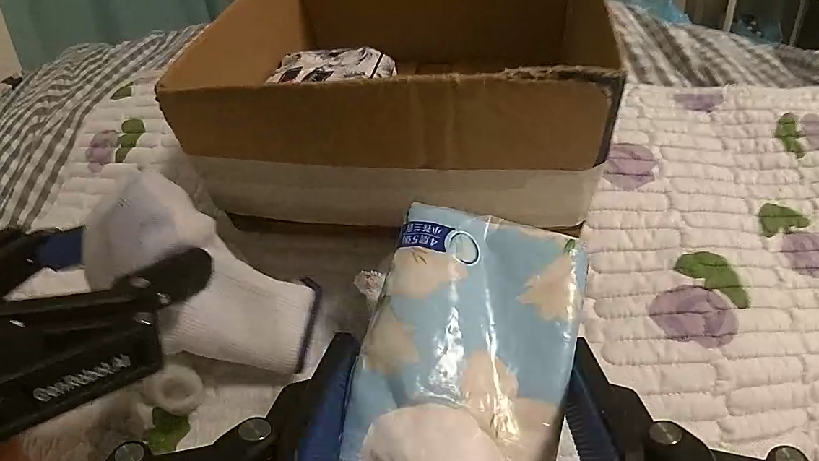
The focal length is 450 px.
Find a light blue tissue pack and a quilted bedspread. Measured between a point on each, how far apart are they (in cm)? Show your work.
Light blue tissue pack: at (462, 368), depth ≈ 9.8 cm
Quilted bedspread: at (799, 277), depth ≈ 21.7 cm
Offset across the image ≈ 21.0 cm
Depth offset = 21.7 − 9.8 = 11.9 cm
Distance = √(offset across the image² + depth offset²) = √(21.0² + 11.9²) = 24.1 cm
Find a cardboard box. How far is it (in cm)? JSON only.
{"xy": [495, 114], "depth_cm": 16.8}
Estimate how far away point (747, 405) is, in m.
0.17
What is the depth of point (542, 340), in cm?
10.4
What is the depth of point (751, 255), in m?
0.23
